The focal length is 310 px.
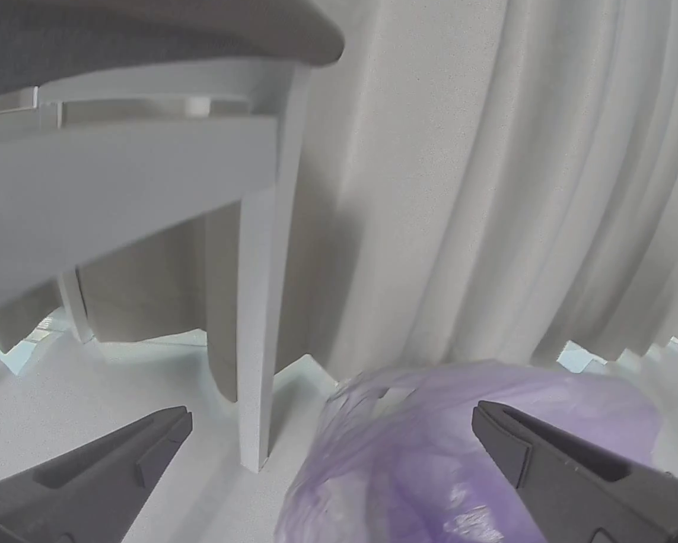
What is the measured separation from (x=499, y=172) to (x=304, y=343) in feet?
1.23

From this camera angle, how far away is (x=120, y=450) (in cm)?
5.9

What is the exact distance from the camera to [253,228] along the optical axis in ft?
0.60

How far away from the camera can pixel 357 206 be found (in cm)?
36.1

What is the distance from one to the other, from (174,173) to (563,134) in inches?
15.24

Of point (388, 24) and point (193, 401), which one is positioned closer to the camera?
point (388, 24)

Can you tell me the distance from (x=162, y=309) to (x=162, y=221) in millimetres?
391

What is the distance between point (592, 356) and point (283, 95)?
3.005 feet

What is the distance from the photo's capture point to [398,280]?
367 mm

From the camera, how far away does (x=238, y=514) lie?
0.924 feet

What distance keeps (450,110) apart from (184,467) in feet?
1.65

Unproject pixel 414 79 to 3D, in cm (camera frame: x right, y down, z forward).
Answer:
(7.9, -19.5, 27.5)

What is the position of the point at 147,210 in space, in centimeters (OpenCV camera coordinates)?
(-6.5, -2.0, 9.2)

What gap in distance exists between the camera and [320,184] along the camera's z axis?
351 mm

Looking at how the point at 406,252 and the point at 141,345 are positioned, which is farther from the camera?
the point at 141,345

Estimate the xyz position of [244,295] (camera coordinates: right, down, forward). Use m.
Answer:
(-0.066, 0.017, 0.207)

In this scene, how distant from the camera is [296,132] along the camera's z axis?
0.16m

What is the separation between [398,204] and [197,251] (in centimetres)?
28.6

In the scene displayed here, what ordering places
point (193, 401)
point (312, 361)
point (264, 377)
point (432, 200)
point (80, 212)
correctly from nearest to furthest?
point (80, 212), point (264, 377), point (432, 200), point (193, 401), point (312, 361)

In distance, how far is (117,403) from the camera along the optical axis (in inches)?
14.19

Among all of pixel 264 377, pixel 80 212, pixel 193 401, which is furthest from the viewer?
pixel 193 401

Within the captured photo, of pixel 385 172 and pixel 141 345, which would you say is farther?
pixel 141 345

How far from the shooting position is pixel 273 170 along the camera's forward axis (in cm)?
16.2
